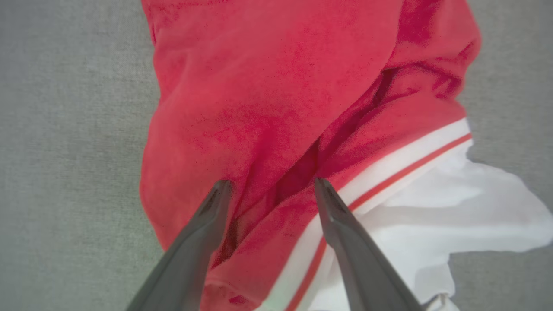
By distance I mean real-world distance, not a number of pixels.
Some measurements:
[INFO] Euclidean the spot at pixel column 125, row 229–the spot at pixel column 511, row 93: 28.6 cm.
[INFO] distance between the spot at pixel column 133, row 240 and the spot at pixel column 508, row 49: 29.9 cm.
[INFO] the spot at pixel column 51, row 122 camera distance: 13.8 cm.
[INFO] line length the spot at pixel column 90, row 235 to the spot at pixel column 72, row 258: 2.1 cm.
